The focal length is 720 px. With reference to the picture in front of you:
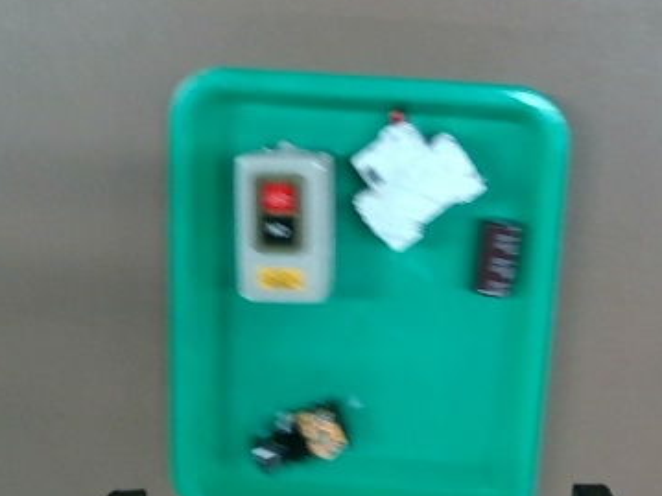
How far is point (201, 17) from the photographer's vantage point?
49.2 cm

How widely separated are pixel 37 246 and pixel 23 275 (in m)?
0.03

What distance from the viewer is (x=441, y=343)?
0.52 m

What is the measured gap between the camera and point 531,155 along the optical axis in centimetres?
47.3

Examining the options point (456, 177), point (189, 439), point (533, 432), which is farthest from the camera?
point (189, 439)

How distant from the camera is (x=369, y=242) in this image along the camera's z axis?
1.669 ft

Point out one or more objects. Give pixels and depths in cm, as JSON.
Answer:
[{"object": "green tray", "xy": [404, 391], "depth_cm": 53.1}]

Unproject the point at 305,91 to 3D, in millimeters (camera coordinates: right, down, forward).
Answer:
(-16, -103, 473)

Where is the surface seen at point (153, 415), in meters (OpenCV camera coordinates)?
(-0.134, 0.128, 0.568)

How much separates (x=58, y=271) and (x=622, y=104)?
0.42 m

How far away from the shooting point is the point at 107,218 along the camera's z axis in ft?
1.76

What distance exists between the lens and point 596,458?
52.1 cm

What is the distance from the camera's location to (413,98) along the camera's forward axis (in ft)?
1.52

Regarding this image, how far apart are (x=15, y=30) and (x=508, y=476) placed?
1.551 ft

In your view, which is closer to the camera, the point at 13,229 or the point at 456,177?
the point at 456,177

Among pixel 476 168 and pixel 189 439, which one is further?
pixel 189 439

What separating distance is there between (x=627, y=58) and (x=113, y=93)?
35.4 centimetres

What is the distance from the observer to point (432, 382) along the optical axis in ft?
1.73
